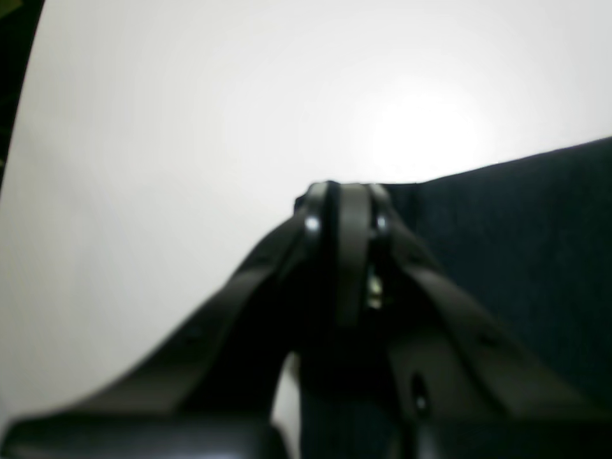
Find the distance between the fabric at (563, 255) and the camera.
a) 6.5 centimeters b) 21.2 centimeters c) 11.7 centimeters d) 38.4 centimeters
c) 11.7 centimeters
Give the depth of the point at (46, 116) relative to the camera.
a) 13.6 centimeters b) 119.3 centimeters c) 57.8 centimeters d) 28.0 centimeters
d) 28.0 centimeters
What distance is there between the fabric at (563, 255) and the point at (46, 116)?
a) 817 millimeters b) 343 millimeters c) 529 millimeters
b) 343 millimeters
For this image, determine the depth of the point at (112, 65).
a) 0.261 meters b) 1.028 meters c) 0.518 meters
a) 0.261 meters
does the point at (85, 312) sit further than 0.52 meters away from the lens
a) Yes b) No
b) No
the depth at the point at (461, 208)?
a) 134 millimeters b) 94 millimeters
a) 134 millimeters
